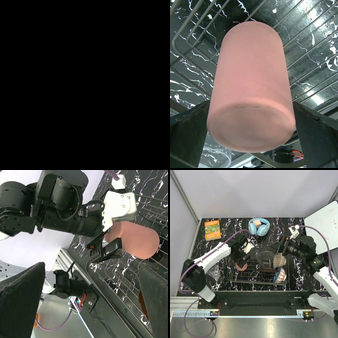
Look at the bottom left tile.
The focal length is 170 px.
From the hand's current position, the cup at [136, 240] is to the right.
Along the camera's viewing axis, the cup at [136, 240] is 15.0in out.
